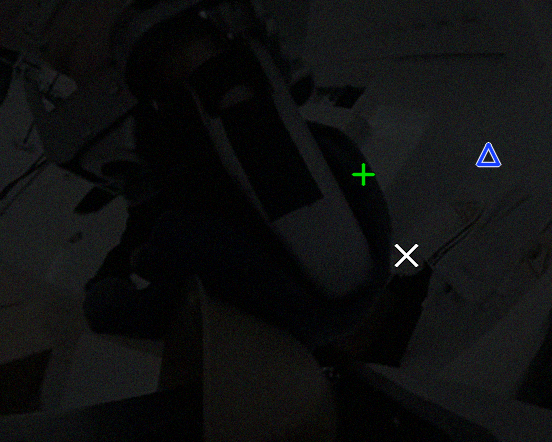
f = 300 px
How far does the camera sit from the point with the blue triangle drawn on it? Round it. About 44 inches
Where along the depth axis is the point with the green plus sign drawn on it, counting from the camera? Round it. About 4 inches
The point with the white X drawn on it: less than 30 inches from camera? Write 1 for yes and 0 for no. 0
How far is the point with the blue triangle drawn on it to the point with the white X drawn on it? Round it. About 27 inches
